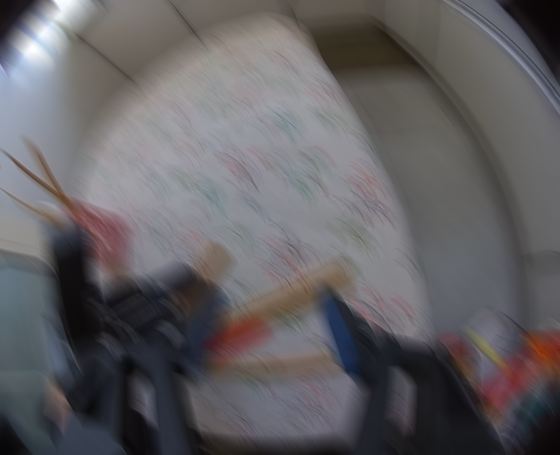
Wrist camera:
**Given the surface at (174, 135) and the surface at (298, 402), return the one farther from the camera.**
surface at (174, 135)

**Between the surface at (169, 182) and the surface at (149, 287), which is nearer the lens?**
surface at (149, 287)

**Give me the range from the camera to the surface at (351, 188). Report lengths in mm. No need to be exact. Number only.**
198

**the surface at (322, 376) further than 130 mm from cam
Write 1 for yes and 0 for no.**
1

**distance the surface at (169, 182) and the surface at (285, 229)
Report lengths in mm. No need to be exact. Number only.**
189

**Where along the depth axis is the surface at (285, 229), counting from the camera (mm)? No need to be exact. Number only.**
214

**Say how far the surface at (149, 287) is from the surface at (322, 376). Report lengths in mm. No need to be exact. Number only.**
194

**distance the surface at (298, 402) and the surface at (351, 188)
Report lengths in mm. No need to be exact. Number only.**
229

